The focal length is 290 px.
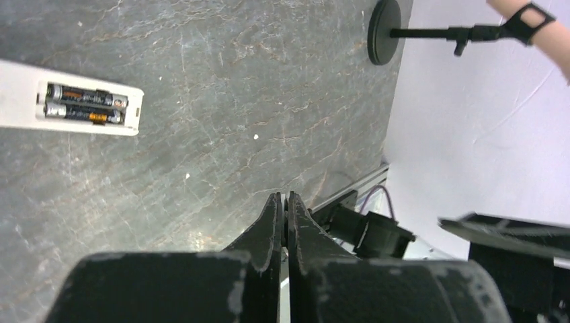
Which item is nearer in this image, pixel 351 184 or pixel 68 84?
pixel 68 84

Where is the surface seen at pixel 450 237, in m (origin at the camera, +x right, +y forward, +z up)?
(0.418, 0.748, -0.197)

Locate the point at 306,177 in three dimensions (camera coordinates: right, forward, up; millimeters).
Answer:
(27, 474, -27)

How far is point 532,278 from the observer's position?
0.653 feet

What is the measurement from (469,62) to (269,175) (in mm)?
544

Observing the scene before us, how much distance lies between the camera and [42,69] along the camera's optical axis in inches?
6.43

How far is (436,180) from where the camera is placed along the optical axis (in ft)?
2.42

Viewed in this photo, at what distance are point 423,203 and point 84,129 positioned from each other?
30.50 inches

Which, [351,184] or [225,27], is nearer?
[225,27]

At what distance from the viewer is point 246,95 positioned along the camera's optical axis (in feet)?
1.05

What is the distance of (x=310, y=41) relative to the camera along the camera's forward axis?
0.38 meters

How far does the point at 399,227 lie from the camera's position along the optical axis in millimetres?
492

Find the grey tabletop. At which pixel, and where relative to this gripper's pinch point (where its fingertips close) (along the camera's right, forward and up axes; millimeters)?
(222, 121), offset (-68, 155, 62)

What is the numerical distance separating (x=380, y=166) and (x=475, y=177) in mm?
219

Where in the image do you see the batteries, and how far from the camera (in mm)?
[85, 96], 184 mm

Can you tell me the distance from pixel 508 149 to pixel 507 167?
0.04 m

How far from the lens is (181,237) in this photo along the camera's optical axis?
0.30 meters

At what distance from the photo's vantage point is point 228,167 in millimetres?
330

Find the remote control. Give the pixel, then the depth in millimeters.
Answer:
[24, 101], 161 millimeters

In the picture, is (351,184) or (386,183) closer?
(351,184)
